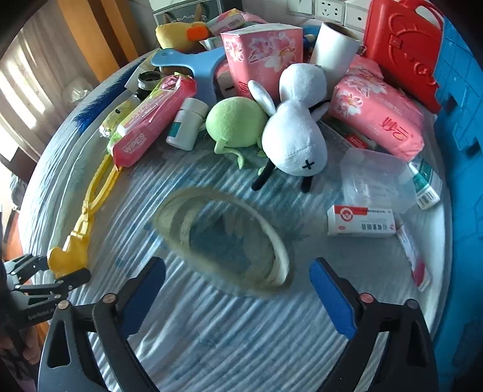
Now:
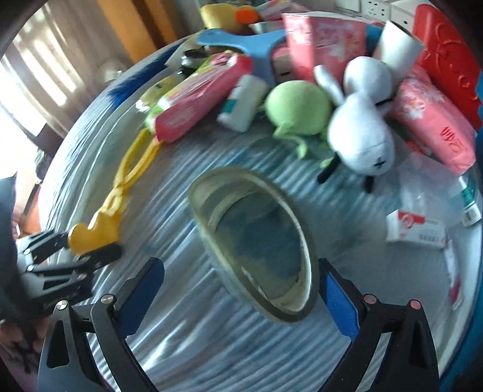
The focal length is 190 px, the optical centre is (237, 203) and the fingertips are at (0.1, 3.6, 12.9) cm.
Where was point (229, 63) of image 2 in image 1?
[176, 86]
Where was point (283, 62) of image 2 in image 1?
[226, 78]
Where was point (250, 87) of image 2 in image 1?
[192, 109]
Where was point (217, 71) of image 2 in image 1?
[165, 96]
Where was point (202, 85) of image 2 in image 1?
[152, 111]
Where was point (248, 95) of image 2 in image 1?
[190, 116]
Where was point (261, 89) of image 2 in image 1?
[202, 108]
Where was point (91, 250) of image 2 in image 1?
[64, 275]
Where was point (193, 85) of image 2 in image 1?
[145, 111]
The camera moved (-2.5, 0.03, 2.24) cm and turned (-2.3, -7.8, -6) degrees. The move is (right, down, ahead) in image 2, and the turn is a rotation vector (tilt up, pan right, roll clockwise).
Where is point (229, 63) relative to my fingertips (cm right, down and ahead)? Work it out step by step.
Same point in image 1: (176, 86)
Lens distortion: too large to triangulate
Depth by eye ~ 15.8 cm
Right of the camera ~ -0.8 cm
Down from the camera ~ -14.7 cm
From the fingertips = (right, down, depth) - fingertips = (-0.8, -14.7, 15.8) - (0.1, 3.6, 12.9) = (-0.9, -18.3, 2.9) cm
Is that point where the fingertips would close? no
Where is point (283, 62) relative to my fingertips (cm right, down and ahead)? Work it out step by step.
Same point in image 1: (226, 78)
Lens distortion: too large to triangulate
Depth by eye ~ 15.7 cm
Right of the camera ~ 5.0 cm
Down from the camera ~ -15.2 cm
From the fingertips = (right, down, depth) - fingertips = (5.0, -15.2, 15.7) - (0.1, 3.6, 12.9) = (4.9, -18.8, 2.8) cm
Is that point where the fingertips would close? no
